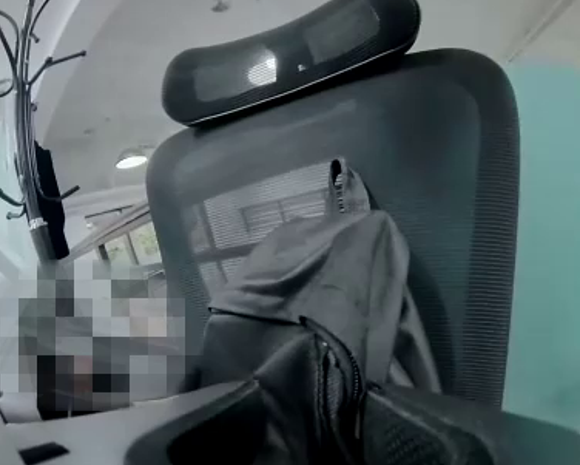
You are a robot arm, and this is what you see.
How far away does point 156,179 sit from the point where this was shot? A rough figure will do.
approximately 36 cm
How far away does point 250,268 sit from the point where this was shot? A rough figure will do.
approximately 18 cm
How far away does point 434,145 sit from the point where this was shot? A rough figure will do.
approximately 22 cm
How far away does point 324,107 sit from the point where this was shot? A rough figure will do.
approximately 28 cm
